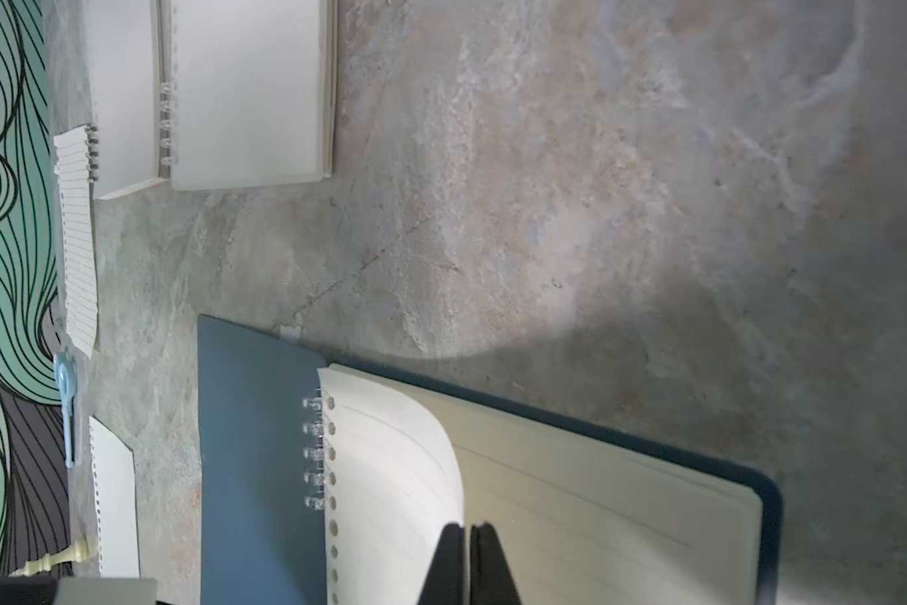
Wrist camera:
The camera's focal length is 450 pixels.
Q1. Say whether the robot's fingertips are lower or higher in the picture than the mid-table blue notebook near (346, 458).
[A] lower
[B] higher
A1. A

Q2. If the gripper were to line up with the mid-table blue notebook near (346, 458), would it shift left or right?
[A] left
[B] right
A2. A

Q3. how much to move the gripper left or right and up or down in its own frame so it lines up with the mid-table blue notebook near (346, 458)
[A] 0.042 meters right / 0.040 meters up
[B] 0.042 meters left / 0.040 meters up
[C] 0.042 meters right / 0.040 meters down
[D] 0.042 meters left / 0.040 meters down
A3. D

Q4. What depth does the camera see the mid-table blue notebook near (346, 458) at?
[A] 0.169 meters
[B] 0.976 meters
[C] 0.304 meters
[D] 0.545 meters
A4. A

